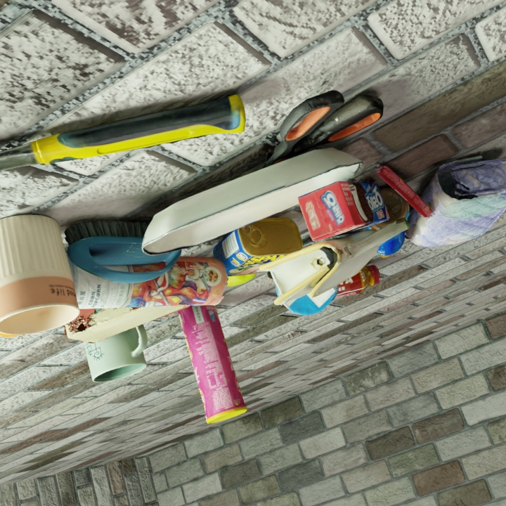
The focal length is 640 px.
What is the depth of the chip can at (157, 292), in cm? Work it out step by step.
Opposite edges: (74, 287), (227, 280)
True size across the view ~ 19.8 cm
Apparent size = sqrt((227 - 74)**2 + (287 - 280)**2) = 153 px
Distance from the camera = focal length * true size / apparent size = 640 * 19.8 / 153 = 82.8 cm
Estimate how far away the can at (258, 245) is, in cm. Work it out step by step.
Opposite edges: (214, 257), (296, 223)
True size across the view ~ 12.5 cm
Apparent size = sqrt((296 - 214)**2 + (257 - 223)**2) = 89 px
Distance from the camera = focal length * true size / apparent size = 640 * 12.5 / 89 = 89.9 cm
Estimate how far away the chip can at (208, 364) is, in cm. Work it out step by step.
Opposite edges: (197, 305), (227, 419)
True size across the view ~ 20.9 cm
Apparent size = sqrt((227 - 197)**2 + (419 - 305)**2) = 118 px
Distance from the camera = focal length * true size / apparent size = 640 * 20.9 / 118 = 113.4 cm
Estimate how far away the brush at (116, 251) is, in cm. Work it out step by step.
Opposite edges: (67, 251), (181, 251)
True size across the view ~ 13.4 cm
Apparent size = 181 - 67 = 114 px
Distance from the camera = focal length * true size / apparent size = 640 * 13.4 / 114 = 75.2 cm
